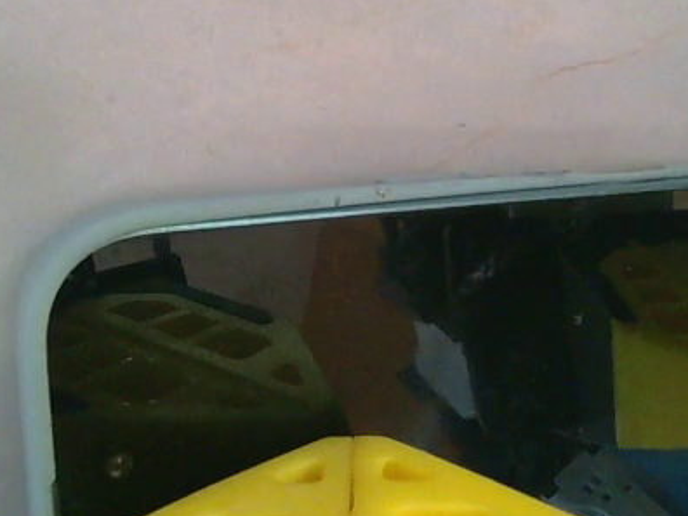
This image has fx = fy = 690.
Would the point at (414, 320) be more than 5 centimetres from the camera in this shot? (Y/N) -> Y.
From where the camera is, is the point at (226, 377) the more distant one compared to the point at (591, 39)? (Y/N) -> N.
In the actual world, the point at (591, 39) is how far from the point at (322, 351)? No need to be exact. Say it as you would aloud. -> Eight centimetres.
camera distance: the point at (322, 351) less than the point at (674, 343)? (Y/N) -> Y.
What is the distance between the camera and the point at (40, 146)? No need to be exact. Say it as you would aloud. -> Eight centimetres.
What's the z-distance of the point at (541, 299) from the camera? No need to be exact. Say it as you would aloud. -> Twelve centimetres.
